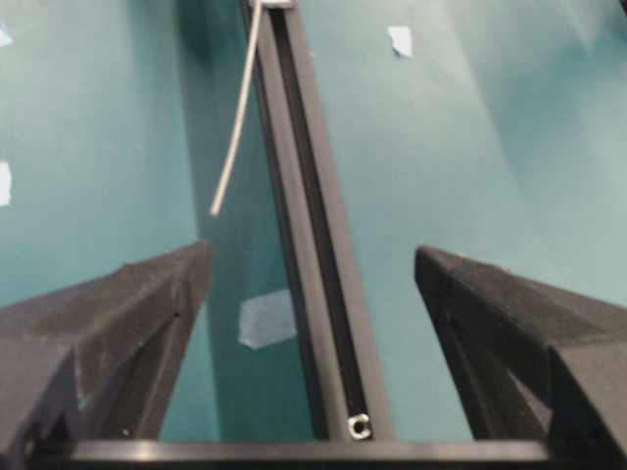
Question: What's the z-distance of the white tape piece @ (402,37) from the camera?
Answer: 303mm

